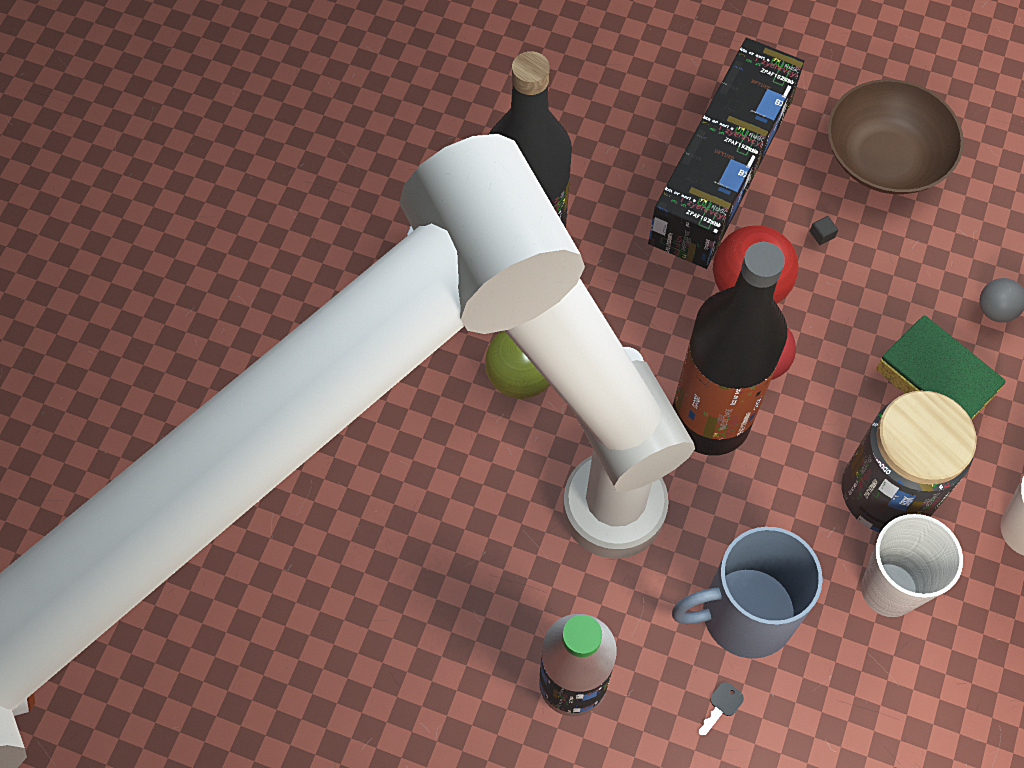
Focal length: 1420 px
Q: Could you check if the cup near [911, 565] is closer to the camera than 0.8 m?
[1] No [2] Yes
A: [1] No
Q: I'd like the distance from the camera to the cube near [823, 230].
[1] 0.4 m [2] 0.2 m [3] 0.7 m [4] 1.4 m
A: [4] 1.4 m
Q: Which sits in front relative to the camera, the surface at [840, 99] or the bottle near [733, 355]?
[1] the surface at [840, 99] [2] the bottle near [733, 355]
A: [2] the bottle near [733, 355]
